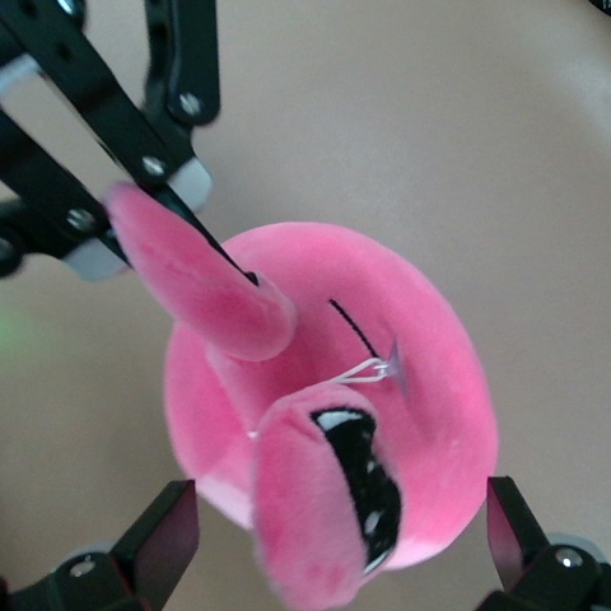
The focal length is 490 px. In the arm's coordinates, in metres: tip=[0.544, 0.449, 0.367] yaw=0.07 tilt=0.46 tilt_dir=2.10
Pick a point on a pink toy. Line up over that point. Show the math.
Pink toy: pixel (327, 404)
Going straight down, the gripper lands at: (342, 486)
Error right in the picture ≈ -0.002 m
Error up in the picture ≈ 0.026 m
Picture right, in the arm's axes = (cos(yaw), sin(yaw)) = (cos(0.07), sin(0.07)) = (0.998, 0.070)
Picture up, in the arm's axes = (-sin(yaw), cos(yaw)) = (-0.070, 0.998)
Move = error right · picture right + error up · picture up = -0.002 · (0.998, 0.070) + 0.026 · (-0.070, 0.998) = (-0.004, 0.026) m
Target = tip + move = (0.544, 0.449) + (-0.004, 0.026) = (0.540, 0.475) m
Length of the move = √((-0.004)² + 0.026²) = 0.026 m
Lined up before moving (within 0.02 m)? 0.026 ≥ 0.02, so no
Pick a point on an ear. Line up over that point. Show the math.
Ear: pixel (246, 318)
Going straight down, the gripper lands at: (342, 486)
Error right in the picture ≈ -0.032 m
Error up in the picture ≈ 0.057 m
Picture right, in the arm's axes = (cos(yaw), sin(yaw)) = (cos(0.07), sin(0.07)) = (0.998, 0.070)
Picture up, in the arm's axes = (-sin(yaw), cos(yaw)) = (-0.070, 0.998)
Move = error right · picture right + error up · picture up = -0.032 · (0.998, 0.070) + 0.057 · (-0.070, 0.998) = (-0.036, 0.055) m
Target = tip + move = (0.544, 0.449) + (-0.036, 0.055) = (0.508, 0.504) m
Length of the move = √((-0.036)² + 0.055²) = 0.066 m
Lined up before moving (within 0.02 m)? 0.066 ≥ 0.02, so no
